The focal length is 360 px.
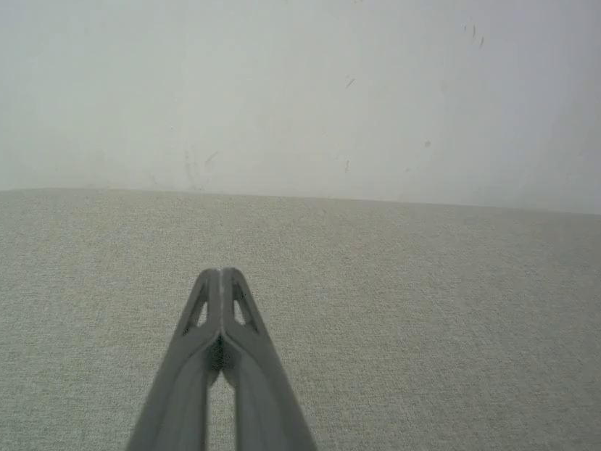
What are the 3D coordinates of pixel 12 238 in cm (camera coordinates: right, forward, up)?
(-27.1, 29.3, -1.2)

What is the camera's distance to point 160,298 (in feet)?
0.832

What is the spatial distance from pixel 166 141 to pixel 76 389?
42.4 cm

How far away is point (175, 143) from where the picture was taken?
539mm

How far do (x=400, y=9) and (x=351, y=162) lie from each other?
8.93 inches

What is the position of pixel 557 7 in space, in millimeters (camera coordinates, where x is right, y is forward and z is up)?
(365, 561, 312)

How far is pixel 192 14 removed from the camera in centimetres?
45.2

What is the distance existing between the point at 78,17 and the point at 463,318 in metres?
0.547

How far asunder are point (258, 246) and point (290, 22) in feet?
1.112

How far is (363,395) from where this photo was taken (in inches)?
8.44

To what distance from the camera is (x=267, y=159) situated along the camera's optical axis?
589 millimetres

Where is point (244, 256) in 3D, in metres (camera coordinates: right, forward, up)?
(-0.049, 0.307, -0.027)

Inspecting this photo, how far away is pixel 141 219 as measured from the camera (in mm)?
344

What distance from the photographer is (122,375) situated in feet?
0.652

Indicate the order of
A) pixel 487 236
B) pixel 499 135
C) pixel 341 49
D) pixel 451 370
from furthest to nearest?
pixel 499 135
pixel 341 49
pixel 487 236
pixel 451 370

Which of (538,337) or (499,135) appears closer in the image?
(538,337)

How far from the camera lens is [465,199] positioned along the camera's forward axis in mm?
718

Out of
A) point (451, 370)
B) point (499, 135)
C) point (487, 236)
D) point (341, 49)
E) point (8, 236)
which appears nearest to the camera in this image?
point (451, 370)

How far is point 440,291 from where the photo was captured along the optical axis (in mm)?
300

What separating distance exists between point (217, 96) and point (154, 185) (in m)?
0.182

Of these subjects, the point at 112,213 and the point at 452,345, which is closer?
the point at 452,345

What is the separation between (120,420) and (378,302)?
0.190 m

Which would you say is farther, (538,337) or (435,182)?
(435,182)
